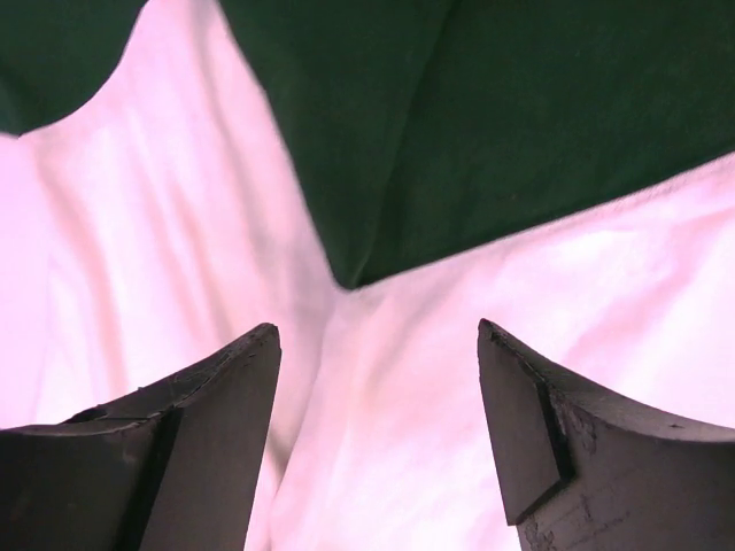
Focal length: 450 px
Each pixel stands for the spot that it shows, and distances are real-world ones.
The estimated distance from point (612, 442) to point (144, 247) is 0.246 metres.
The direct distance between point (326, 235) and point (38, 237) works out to 0.179 metres.
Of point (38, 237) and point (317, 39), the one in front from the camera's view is point (317, 39).
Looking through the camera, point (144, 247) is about 0.245 metres away.
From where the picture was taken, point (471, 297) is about 0.213 metres away.
